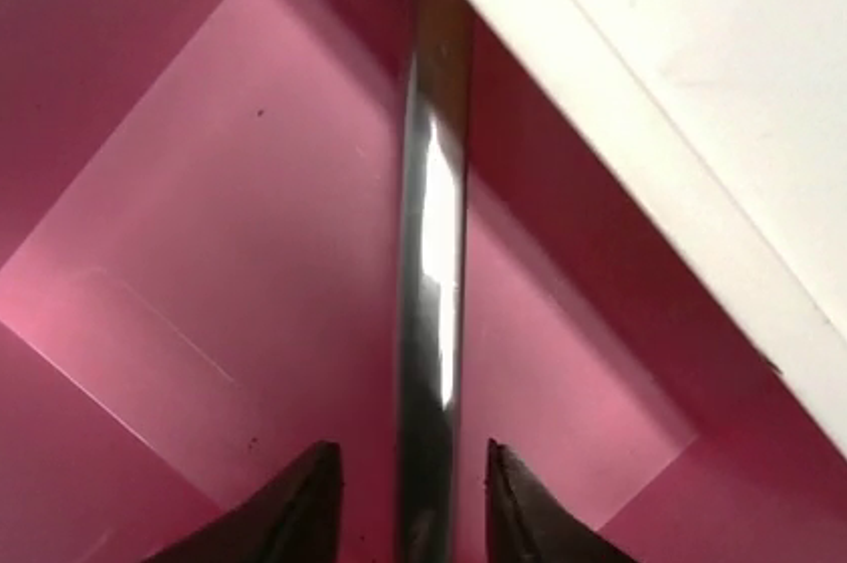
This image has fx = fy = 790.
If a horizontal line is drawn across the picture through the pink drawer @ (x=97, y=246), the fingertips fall below it.
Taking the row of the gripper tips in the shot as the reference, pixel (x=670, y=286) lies above it.
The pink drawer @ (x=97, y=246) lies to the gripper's left.
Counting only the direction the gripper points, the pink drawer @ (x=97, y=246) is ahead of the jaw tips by 1.9 in.
